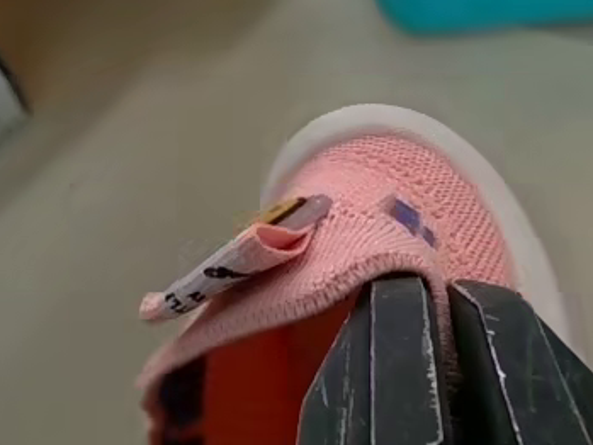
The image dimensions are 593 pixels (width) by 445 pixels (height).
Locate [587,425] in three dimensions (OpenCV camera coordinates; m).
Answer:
(0.028, 0.020, 0.062)

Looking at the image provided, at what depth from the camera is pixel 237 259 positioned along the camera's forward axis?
4.33 inches

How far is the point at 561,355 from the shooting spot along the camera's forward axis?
0.232 ft

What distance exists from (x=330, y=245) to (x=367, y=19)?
0.143m

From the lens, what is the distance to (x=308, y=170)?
15.8 cm

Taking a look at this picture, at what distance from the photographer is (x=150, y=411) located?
0.121 metres

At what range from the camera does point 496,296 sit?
0.279ft

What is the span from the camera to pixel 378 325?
0.077 metres

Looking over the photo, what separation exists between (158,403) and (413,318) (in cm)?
6.1

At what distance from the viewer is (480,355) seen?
7.2cm

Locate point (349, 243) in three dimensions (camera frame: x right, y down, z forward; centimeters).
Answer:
(0.8, 0.3, 10.3)

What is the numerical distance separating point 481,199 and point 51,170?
0.479 feet

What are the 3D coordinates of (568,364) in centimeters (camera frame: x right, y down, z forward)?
(3.0, 1.5, 6.9)

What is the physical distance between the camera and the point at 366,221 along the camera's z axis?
0.368 feet

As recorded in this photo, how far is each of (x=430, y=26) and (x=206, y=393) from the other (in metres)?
0.144

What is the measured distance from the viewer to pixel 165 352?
12.0 centimetres
